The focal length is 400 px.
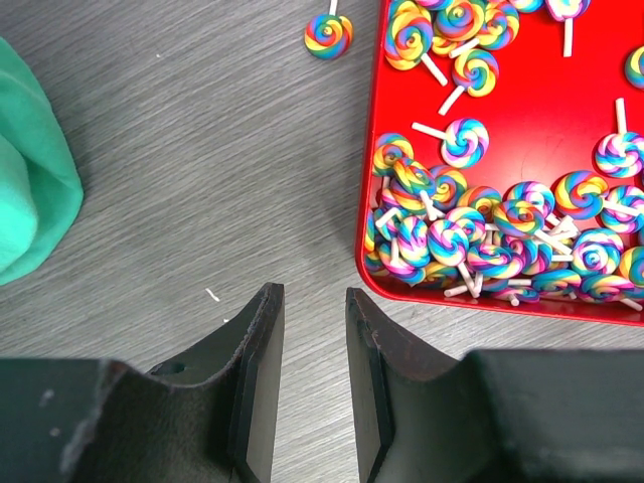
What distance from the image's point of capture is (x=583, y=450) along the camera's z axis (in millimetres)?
30

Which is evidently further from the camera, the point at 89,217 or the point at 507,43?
the point at 89,217

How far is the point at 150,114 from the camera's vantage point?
23.5cm

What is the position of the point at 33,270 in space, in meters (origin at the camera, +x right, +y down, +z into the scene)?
(-0.175, 0.016, 0.237)

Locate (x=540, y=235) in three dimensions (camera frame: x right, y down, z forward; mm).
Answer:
(109, -4, 196)

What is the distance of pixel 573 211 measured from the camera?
0.213 meters

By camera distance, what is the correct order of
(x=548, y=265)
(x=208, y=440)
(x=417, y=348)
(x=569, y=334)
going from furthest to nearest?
(x=569, y=334) > (x=548, y=265) > (x=417, y=348) > (x=208, y=440)

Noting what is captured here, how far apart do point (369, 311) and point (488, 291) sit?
11.8 cm

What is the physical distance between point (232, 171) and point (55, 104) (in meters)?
0.117

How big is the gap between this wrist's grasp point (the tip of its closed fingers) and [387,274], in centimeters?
7.7

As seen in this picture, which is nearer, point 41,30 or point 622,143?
point 622,143

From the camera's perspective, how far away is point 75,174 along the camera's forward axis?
21.9cm

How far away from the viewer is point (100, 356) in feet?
0.811

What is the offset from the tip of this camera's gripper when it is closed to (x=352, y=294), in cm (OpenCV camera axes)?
(1.3, -0.2, -2.0)

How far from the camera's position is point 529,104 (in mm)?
219

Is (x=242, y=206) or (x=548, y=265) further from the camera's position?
(x=242, y=206)

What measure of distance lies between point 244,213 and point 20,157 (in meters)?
0.110

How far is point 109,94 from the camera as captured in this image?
9.28 inches

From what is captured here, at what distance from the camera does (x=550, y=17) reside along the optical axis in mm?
215

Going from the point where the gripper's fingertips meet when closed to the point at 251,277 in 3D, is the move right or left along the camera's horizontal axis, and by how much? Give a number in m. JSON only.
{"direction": "left", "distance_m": 0.040}

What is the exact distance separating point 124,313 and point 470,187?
22.2 cm

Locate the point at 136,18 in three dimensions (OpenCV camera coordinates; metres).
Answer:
(-0.111, -0.133, 0.232)

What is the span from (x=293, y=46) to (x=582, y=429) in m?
0.238

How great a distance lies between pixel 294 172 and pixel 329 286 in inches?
2.76

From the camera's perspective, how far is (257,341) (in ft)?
0.293

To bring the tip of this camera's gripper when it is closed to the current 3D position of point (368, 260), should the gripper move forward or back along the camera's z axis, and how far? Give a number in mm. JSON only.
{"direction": "forward", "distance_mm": 61}

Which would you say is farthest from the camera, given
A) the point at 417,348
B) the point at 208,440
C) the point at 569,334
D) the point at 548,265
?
the point at 569,334
